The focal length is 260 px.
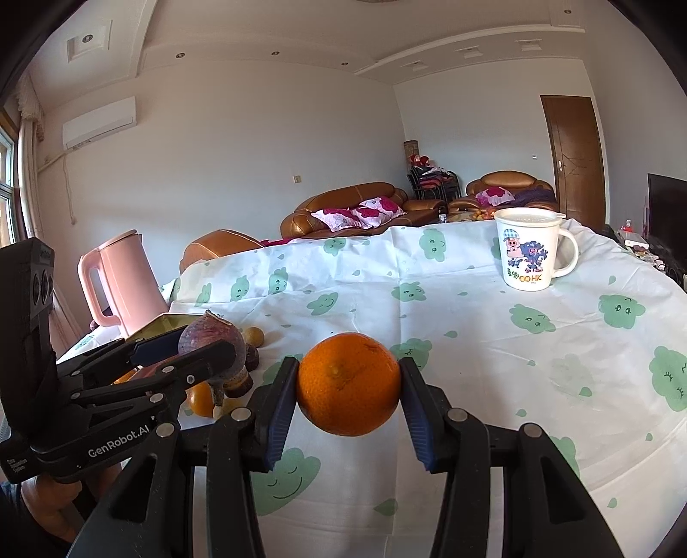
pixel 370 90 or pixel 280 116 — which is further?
pixel 370 90

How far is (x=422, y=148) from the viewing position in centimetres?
403.4

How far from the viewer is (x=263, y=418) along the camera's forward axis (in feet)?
0.25

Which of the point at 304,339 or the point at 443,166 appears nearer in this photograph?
the point at 304,339

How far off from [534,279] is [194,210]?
2686 mm

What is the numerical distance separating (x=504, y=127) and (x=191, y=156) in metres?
4.25

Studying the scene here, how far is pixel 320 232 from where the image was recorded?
2.52 m

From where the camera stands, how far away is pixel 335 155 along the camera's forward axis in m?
3.20

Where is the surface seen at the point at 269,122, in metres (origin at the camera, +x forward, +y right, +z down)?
(2.493, -0.903, -2.016)

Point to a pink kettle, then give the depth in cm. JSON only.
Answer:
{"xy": [120, 279], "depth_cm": 40.0}

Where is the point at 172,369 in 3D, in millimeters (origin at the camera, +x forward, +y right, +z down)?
(108, -88, 38)

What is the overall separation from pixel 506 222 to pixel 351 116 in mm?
3949

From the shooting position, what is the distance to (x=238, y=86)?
212.2cm

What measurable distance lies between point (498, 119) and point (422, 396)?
15.046ft

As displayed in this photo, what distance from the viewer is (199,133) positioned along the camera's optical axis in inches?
78.84

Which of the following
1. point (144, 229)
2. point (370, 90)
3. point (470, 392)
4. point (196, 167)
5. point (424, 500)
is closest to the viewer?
point (424, 500)

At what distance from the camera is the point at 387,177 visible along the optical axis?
3.88 m

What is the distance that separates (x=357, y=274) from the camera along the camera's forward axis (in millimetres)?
444
